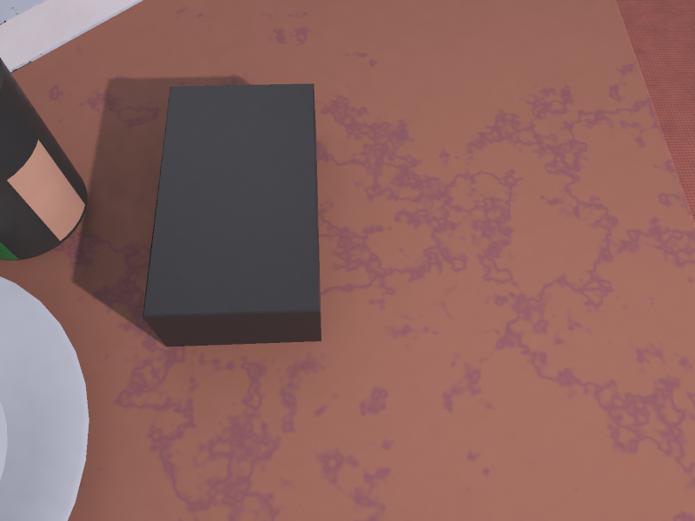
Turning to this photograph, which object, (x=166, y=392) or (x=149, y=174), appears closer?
(x=166, y=392)

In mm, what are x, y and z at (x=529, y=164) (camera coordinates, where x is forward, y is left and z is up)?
(368, -115, 60)

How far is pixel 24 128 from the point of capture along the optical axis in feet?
0.896

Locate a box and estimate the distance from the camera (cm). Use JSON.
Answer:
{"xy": [236, 218], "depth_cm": 29.5}

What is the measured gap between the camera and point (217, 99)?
0.329 m

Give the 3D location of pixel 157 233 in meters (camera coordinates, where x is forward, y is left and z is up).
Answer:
(0.290, 0.094, 0.014)

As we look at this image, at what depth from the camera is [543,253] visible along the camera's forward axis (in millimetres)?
339

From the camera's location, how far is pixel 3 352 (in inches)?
11.69

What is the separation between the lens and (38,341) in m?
0.294

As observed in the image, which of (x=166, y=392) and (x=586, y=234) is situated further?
(x=586, y=234)

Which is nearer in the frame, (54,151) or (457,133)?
(54,151)

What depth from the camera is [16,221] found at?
0.973 ft

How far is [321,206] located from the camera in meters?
0.351

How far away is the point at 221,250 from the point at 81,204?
10.5 centimetres

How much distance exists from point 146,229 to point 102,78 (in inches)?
4.94

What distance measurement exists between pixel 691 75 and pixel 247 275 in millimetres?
1587

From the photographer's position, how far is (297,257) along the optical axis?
0.285 metres

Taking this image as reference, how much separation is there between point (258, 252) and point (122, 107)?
17.1 cm
